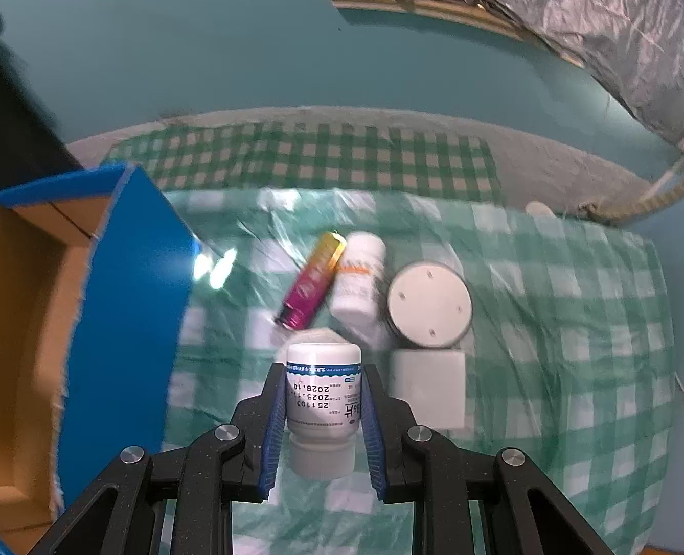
Query: What is the true 3D distance from the spot at pixel <397, 289> to the spot at pixel <387, 441> (centimeters)?
Result: 13.4
Query: Estimate, in the real 3D scene, the distance from the spot at pixel <88, 226> to the spot at pixel <416, 198>. Measure in centimeters.
Result: 28.9
Query: Which is closest to the camera between the spot at pixel <416, 198> and the spot at pixel <511, 114>?
Result: spot at pixel <416, 198>
Query: Find the distance between the spot at pixel <130, 243> and the spot at pixel <511, 114>. Measure in centimeters.
Result: 83.6
Query: What depth does the camera see the spot at pixel <397, 289> at (centimeters)?
Result: 20.0
Query: Depth to the spot at pixel <387, 441>, please. Measure in centimeters.
Result: 7.3
Query: I need to know if the spot at pixel <88, 226> is closer than 9 cm to the camera.
Result: No.
